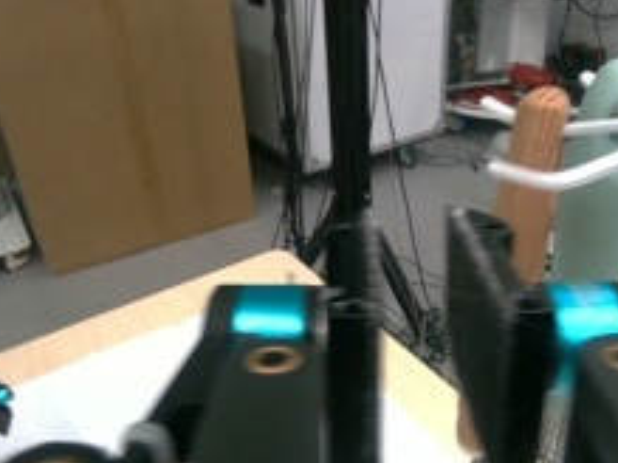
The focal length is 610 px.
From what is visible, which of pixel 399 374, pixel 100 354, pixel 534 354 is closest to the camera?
pixel 534 354

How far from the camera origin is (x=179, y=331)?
75.2 centimetres

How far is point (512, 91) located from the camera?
2870 millimetres

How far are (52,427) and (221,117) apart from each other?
159.6 cm

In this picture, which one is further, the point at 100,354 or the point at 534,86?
the point at 534,86

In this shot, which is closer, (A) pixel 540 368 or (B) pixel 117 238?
(A) pixel 540 368

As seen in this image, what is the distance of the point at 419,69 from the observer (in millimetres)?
2524

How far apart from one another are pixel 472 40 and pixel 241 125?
62.24 inches

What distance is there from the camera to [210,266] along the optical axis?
2.069m

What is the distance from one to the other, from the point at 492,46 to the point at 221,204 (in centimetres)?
170.2

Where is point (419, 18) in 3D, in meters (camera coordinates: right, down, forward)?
(0.439, -0.840, 2.403)

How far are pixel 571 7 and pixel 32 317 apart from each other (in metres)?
3.084

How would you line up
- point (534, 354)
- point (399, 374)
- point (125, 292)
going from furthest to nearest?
point (125, 292), point (399, 374), point (534, 354)

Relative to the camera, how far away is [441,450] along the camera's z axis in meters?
0.561

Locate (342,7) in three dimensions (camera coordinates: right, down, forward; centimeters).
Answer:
(8.2, -52.1, 142.7)

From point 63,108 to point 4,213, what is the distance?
0.608 m

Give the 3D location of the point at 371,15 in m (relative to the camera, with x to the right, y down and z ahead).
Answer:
(0.150, -0.510, 1.448)

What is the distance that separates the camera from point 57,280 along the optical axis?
6.730 ft

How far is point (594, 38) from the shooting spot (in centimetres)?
325.2

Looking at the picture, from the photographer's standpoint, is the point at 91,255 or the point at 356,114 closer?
the point at 356,114

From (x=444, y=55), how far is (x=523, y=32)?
2.178 feet

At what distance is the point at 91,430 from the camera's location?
0.626m

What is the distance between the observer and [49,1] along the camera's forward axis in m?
1.738
